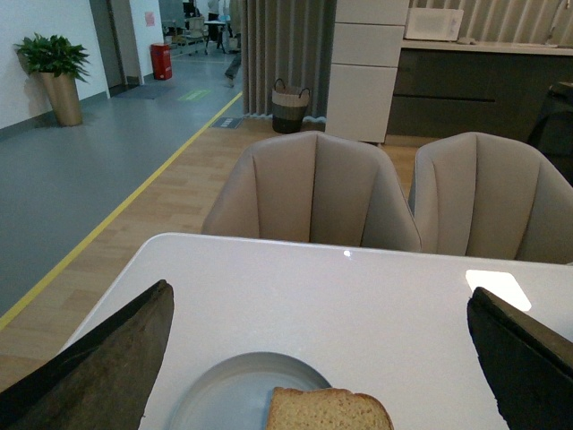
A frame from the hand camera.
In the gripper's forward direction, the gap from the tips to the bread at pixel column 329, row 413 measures 15.6 cm.
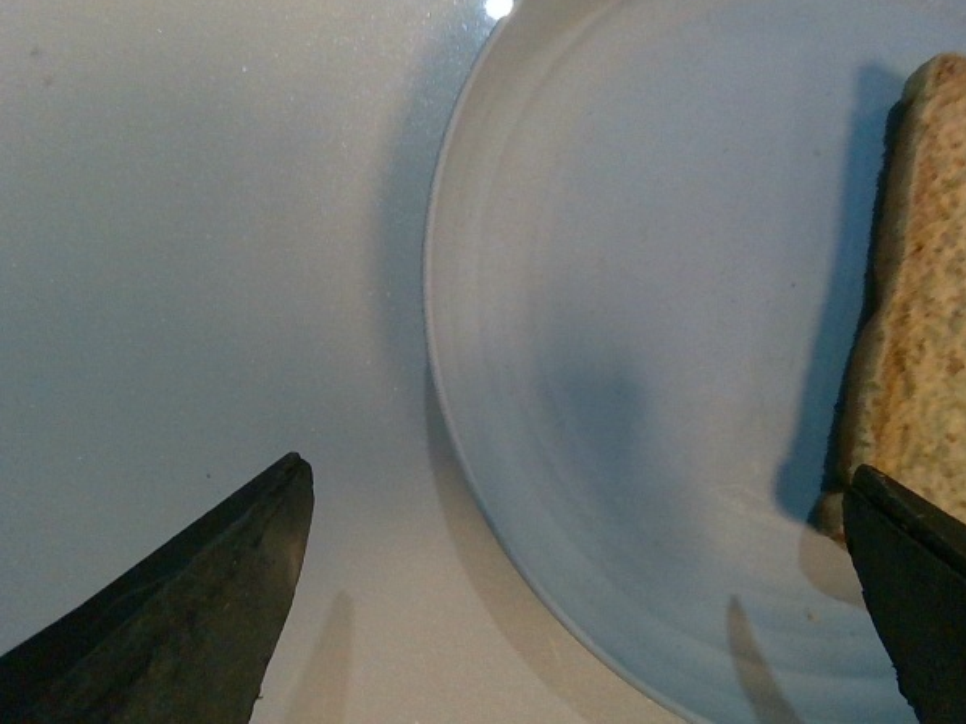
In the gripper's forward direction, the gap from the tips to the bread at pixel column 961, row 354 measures 3.4 cm.
